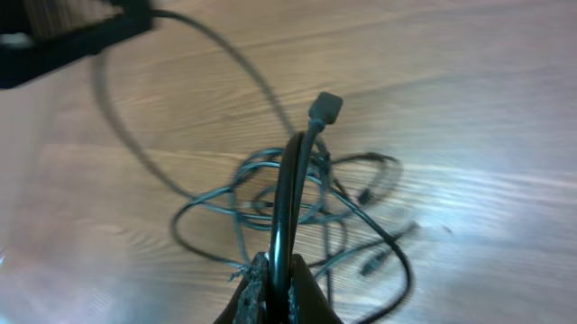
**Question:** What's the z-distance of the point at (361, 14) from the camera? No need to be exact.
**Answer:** 0.45 metres

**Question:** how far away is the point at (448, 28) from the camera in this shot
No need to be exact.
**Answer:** 0.38 metres

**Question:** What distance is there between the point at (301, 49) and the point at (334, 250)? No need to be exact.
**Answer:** 0.32 metres

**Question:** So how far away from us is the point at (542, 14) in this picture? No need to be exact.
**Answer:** 0.33 metres

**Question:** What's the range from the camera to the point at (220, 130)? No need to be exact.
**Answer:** 0.52 metres

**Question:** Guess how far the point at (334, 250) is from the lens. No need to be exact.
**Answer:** 0.37 metres

